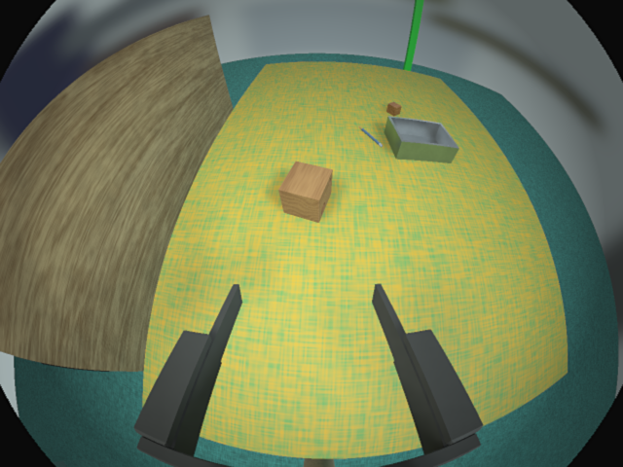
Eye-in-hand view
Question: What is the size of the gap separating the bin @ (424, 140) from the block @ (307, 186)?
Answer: Around 0.188 metres.

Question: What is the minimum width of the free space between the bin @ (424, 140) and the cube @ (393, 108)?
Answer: Around 0.093 metres.

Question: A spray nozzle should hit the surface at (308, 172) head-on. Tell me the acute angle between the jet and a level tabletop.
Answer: Around 90 degrees.

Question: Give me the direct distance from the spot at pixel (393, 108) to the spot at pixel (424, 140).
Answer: Around 0.138 metres.

